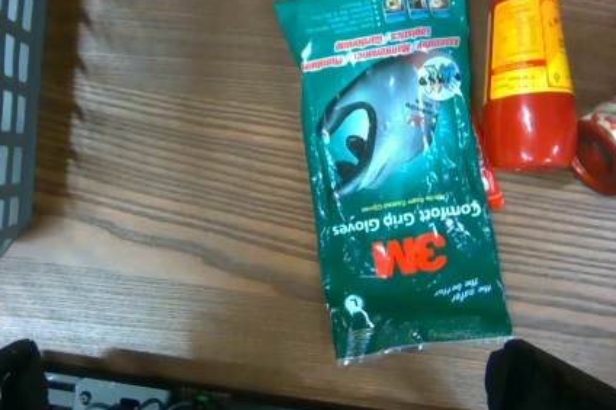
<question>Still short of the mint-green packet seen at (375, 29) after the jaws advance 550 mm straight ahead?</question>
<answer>no</answer>
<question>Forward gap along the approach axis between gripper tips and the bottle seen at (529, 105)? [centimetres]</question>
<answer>Around 24.8 cm forward.</answer>
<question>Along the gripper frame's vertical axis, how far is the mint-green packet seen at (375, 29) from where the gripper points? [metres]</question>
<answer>Go 0.032 m up.</answer>
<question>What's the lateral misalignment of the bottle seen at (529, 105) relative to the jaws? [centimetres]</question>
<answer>Maybe 17.6 cm right.</answer>
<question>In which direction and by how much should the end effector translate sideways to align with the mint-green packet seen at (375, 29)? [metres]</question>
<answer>Looks like 0.073 m right.</answer>
